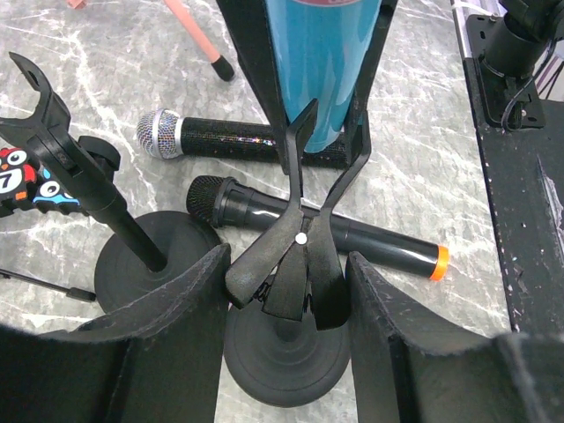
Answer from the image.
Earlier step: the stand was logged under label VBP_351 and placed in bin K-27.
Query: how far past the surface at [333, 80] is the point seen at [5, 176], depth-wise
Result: around 24.1 cm
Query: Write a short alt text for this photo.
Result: Gripper above microphones and black stands
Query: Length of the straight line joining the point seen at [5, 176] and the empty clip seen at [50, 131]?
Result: around 24.6 cm
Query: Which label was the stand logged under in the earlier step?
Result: VBP_351
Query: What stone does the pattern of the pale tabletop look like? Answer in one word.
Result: Marble
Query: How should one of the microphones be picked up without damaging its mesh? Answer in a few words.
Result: Grip the handle, not the head
